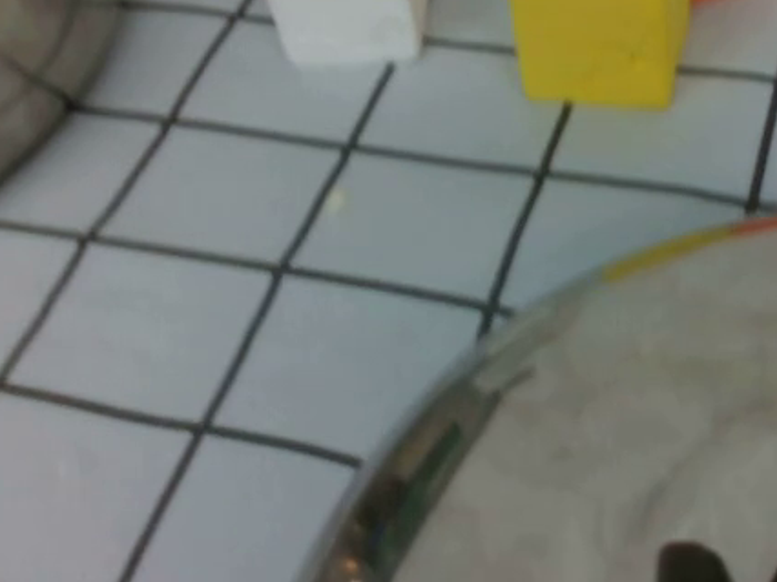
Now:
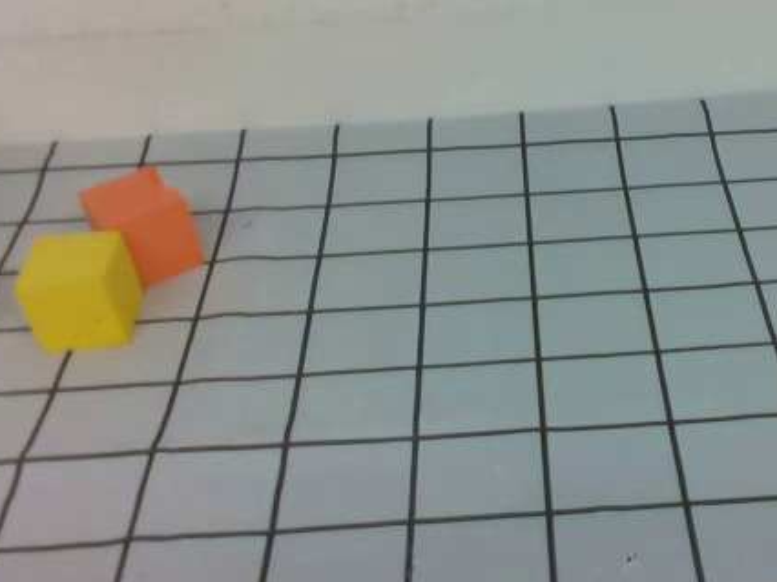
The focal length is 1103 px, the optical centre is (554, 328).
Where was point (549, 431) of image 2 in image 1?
out of view
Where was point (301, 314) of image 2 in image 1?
out of view
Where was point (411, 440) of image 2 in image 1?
out of view
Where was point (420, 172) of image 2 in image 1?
out of view
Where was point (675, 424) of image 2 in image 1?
out of view
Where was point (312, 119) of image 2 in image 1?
out of view
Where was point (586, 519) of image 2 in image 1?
out of view
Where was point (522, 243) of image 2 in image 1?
out of view
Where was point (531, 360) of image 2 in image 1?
out of view
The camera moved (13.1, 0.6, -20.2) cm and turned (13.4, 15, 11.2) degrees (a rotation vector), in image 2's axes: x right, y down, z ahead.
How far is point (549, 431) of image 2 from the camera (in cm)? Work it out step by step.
Match in image 1: out of view, so can't triangulate
Estimated depth: about 42.8 cm
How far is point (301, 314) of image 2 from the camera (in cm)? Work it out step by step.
Match in image 1: out of view, so can't triangulate
Estimated depth: about 48.1 cm
